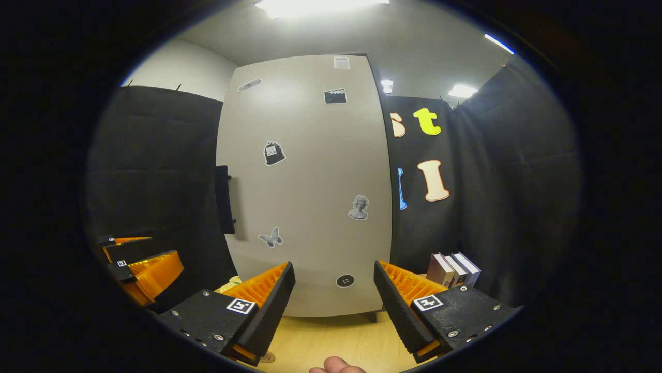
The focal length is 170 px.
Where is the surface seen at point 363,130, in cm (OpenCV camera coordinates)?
(6.2, -13.2, 30.1)

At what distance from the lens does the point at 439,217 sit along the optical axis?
2.930 ft

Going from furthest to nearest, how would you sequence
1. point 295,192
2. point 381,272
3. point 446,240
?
point 446,240
point 295,192
point 381,272

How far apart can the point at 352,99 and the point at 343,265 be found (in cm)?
38.9

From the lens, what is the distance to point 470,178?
30.56 inches

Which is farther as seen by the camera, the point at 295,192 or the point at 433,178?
the point at 433,178

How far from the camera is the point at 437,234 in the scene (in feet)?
2.870

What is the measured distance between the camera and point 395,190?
31.1cm

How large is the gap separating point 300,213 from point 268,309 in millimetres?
230

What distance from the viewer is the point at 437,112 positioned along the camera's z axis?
1018 millimetres

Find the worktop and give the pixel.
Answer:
(331, 340)

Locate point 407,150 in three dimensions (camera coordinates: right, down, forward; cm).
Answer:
(53.0, -31.4, 103.5)

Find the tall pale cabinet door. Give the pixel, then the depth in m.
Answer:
(311, 181), 0.293 m

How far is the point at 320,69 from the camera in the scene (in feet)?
0.932

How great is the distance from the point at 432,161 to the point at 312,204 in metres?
1.028

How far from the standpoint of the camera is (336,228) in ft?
0.989

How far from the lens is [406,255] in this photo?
90.7 centimetres

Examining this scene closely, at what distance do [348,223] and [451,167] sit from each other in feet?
3.418
